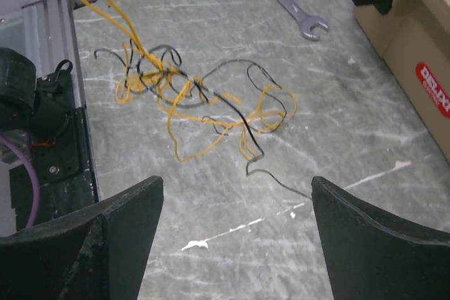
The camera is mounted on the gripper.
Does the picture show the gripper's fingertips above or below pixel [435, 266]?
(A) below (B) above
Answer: (B) above
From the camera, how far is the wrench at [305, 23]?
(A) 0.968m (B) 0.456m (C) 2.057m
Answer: (B) 0.456m
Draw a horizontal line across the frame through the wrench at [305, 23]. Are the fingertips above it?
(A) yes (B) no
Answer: (B) no
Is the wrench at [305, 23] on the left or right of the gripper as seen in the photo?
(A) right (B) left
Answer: (A) right
